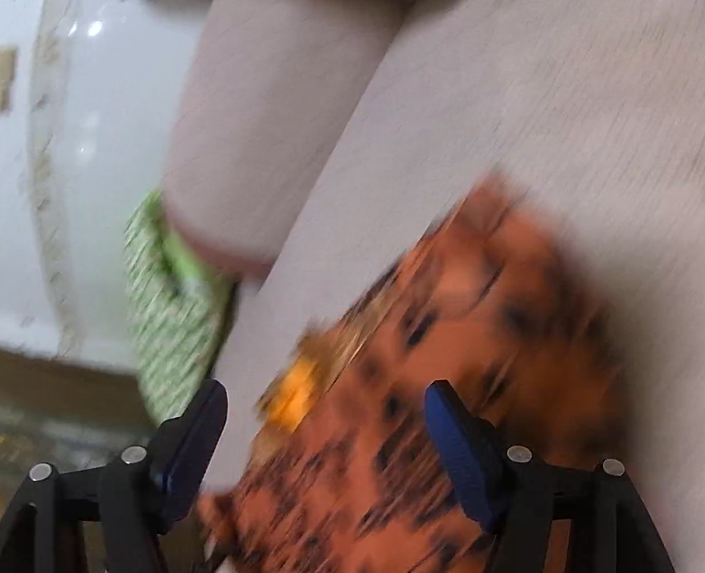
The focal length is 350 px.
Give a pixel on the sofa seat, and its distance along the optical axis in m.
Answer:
[571,88], 0.129 m

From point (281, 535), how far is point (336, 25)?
497mm

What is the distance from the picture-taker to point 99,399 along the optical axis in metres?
1.006

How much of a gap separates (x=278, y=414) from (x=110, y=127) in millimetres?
673

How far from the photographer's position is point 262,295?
1.643 feet

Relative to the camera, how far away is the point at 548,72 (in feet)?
0.461

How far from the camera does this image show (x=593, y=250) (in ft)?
0.396

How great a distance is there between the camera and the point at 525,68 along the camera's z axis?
0.155 meters

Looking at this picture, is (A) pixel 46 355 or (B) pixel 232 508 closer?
(B) pixel 232 508

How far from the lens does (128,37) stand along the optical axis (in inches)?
16.56

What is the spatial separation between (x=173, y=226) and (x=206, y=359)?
0.236m

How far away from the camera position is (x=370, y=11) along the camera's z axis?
26.8 centimetres

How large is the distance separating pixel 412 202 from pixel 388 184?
0.124 feet

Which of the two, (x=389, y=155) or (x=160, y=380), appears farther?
(x=160, y=380)

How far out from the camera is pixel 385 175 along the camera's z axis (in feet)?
0.900

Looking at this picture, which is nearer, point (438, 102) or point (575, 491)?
point (575, 491)

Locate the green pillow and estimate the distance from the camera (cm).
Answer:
[173,303], 53.4 cm

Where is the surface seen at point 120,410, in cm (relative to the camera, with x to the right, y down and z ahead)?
(-85.6, 47.4, 103.4)

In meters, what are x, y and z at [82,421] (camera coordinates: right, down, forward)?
(-0.967, 0.503, 0.917)
